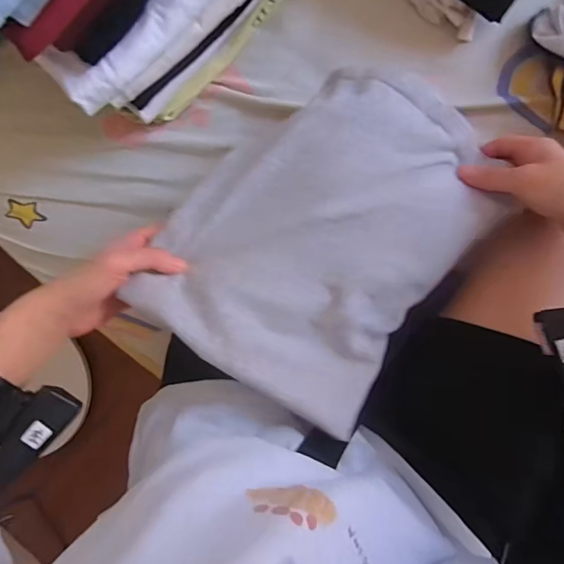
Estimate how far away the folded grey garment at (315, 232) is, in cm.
37.6
